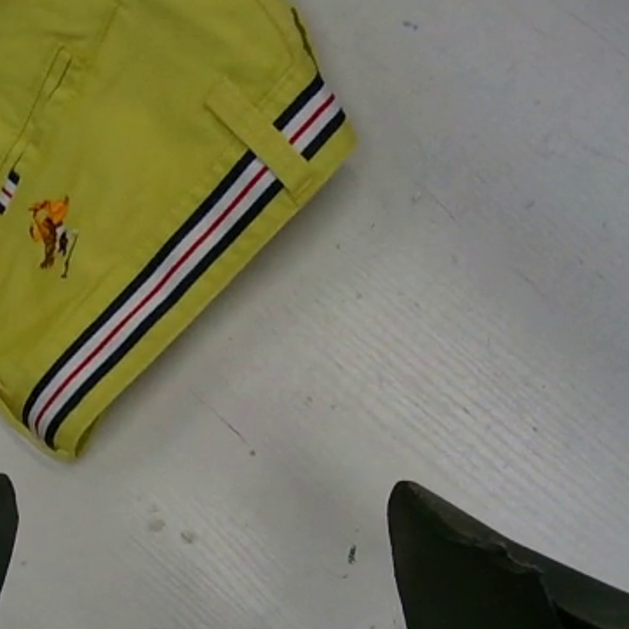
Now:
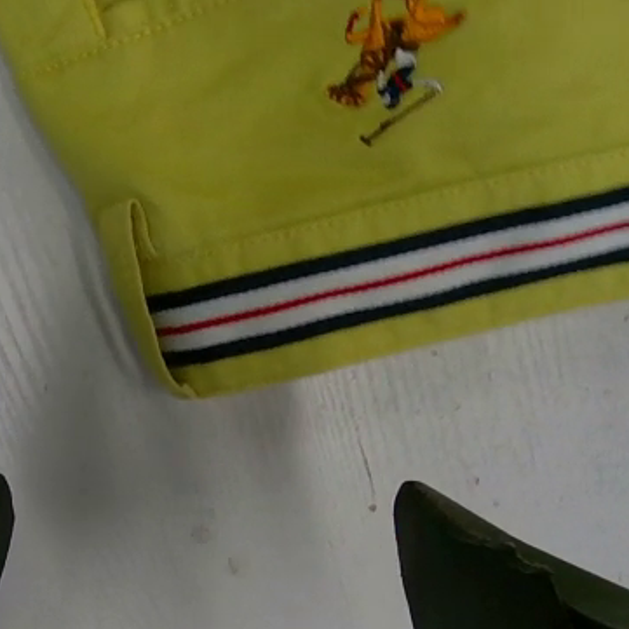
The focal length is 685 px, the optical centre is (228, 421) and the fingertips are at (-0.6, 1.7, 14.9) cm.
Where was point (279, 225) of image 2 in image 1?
[50, 339]
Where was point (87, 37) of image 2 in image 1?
out of view
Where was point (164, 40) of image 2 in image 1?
out of view
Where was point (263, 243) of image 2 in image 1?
[47, 352]
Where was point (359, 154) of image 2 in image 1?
[66, 283]
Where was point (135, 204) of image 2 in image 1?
out of view
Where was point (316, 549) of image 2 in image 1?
[232, 500]
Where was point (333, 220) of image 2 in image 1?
[72, 319]
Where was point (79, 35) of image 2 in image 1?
out of view
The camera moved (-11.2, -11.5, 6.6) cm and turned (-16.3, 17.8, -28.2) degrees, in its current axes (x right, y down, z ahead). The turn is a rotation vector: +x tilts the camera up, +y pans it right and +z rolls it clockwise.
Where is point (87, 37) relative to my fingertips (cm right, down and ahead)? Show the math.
Same point in image 1: out of view, so can't triangulate
Depth ≈ 16.7 cm
Right of the camera ≈ -3.5 cm
Down from the camera ≈ -9.5 cm
Offset = (right, down, depth) - fingertips = (-3.5, -9.5, 16.7) - (-0.6, 1.7, 14.9) = (-2.9, -11.2, 1.8) cm
Between the fingers? no
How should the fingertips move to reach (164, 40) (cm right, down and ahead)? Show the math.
Same point in image 1: out of view, so can't triangulate
Depth ≈ 16.6 cm
Right of the camera = (x - centre x) · depth / focal length = (164 - 228) · 16.6 / 685 = -1.6 cm
Down from the camera = (y - centre y) · depth / focal length = (40 - 421) · 16.6 / 685 = -9.2 cm
Offset = (right, down, depth) - fingertips = (-1.6, -9.2, 16.6) - (-0.6, 1.7, 14.9) = (-1.0, -10.9, 1.7) cm
Between the fingers? no
